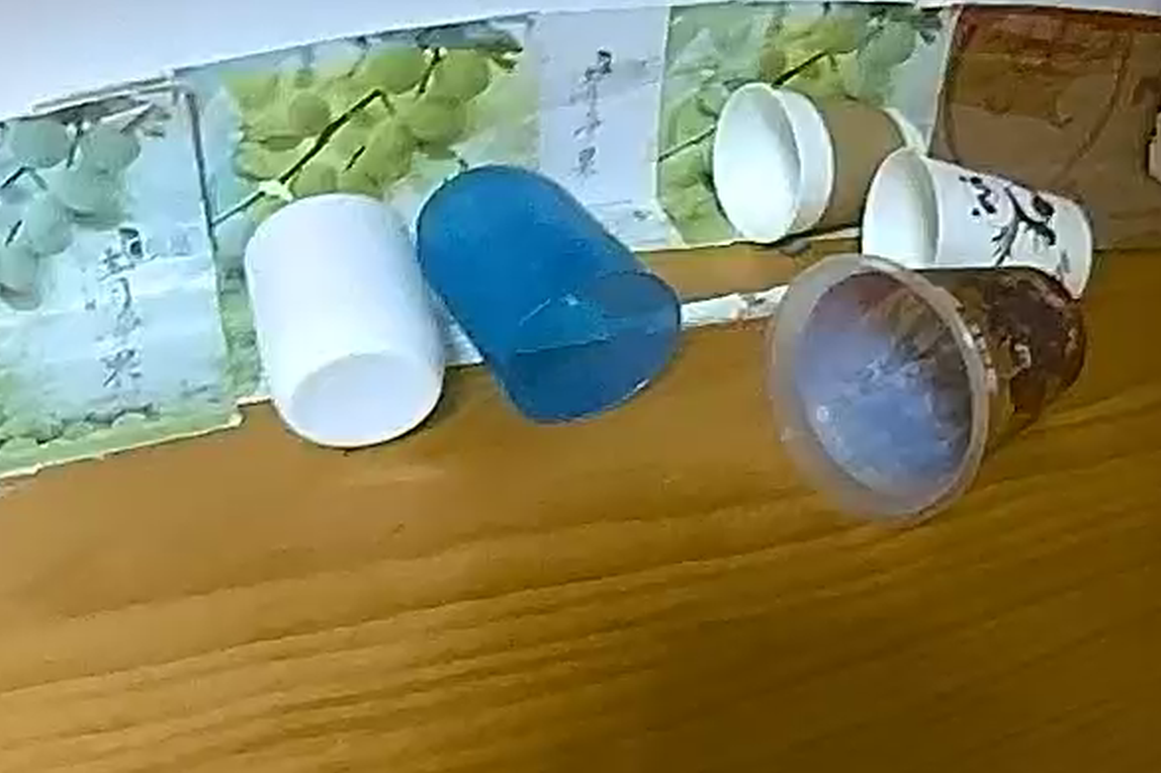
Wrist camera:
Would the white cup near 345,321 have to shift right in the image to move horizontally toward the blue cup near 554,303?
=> Yes
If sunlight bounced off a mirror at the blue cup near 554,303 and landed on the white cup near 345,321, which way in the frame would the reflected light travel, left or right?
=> Left
